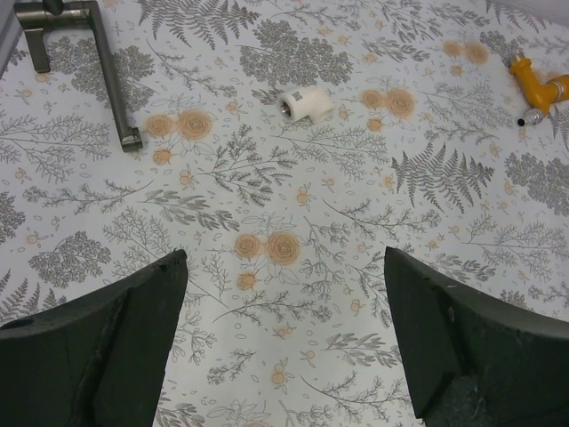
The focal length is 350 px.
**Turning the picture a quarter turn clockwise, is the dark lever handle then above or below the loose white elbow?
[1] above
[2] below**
1

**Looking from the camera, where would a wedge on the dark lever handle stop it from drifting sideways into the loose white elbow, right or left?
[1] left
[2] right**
2

